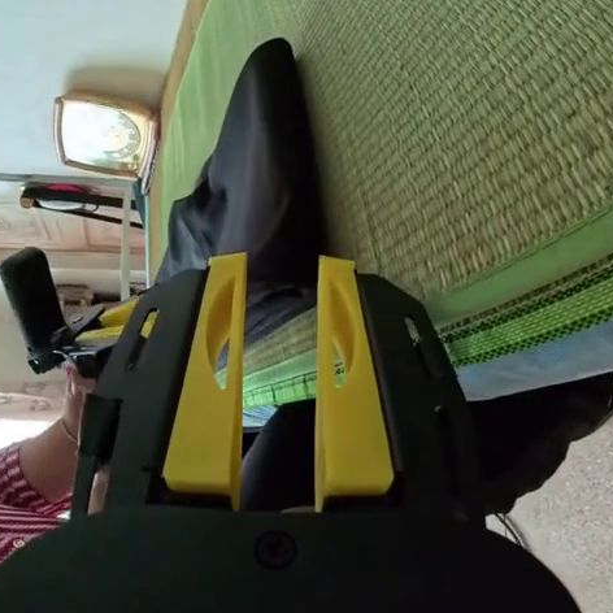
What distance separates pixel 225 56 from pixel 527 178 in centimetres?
53.6

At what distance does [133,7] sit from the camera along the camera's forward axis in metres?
0.731

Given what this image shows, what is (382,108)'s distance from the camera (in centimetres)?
18.6

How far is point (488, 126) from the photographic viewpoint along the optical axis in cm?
13.0

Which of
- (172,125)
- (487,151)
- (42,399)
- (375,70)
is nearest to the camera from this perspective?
(487,151)

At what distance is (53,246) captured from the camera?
6.708 feet

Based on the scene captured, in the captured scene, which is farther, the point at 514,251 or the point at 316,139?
the point at 316,139

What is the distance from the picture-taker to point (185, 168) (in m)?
0.714

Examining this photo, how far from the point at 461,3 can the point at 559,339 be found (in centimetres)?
15.5

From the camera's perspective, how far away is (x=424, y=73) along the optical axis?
6.10 inches

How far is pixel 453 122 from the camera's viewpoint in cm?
14.5

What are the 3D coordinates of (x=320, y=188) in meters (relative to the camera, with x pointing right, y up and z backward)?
(0.010, 0.080, -0.243)

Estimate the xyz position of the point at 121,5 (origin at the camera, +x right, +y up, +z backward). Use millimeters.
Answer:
(-508, 824, -714)

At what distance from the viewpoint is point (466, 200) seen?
144mm

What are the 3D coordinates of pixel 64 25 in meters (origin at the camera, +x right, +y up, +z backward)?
(-0.693, 0.793, -0.705)

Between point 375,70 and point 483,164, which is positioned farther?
point 375,70

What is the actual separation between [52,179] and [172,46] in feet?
2.934

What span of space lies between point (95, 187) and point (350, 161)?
1623mm

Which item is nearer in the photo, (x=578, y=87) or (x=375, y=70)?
(x=578, y=87)

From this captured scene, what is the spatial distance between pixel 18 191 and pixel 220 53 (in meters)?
1.491

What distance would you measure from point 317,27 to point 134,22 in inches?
37.25

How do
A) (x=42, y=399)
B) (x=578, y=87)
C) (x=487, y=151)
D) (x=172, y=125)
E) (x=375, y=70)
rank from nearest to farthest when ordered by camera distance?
(x=578, y=87) → (x=487, y=151) → (x=375, y=70) → (x=172, y=125) → (x=42, y=399)

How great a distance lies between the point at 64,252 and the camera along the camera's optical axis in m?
2.158
